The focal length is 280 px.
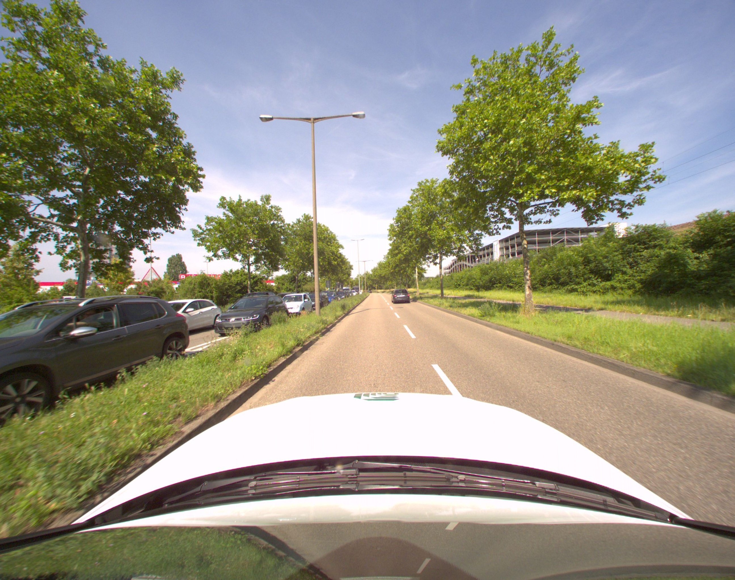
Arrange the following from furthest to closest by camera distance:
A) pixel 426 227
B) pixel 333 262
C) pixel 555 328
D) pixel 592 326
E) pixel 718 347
1. pixel 333 262
2. pixel 426 227
3. pixel 555 328
4. pixel 592 326
5. pixel 718 347

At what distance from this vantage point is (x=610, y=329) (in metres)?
6.04

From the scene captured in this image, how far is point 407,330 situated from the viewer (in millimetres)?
9661

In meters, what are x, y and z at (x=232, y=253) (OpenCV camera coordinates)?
(-11.42, -2.82, 22.38)

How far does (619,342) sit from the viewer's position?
5.48 metres

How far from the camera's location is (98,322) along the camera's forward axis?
4649 mm

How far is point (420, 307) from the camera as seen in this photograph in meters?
19.9

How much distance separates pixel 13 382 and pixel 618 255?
27.8 m

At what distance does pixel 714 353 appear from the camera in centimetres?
447

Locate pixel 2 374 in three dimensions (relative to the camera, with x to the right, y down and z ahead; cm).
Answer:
(-435, 100, 323)

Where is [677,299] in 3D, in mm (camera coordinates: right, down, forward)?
(14815, 548, 13364)

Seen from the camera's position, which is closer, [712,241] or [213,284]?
[712,241]

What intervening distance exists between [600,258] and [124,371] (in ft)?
89.1

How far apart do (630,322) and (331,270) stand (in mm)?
49659

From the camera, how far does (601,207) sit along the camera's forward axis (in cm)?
1119

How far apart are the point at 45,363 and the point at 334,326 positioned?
8189mm

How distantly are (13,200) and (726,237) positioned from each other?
102ft

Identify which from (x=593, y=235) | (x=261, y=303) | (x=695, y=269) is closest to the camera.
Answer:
(x=261, y=303)

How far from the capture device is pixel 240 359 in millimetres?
5225

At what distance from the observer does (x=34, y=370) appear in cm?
351

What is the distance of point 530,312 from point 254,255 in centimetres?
2536

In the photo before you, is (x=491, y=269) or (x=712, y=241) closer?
(x=712, y=241)

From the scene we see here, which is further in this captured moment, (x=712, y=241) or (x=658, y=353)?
(x=712, y=241)
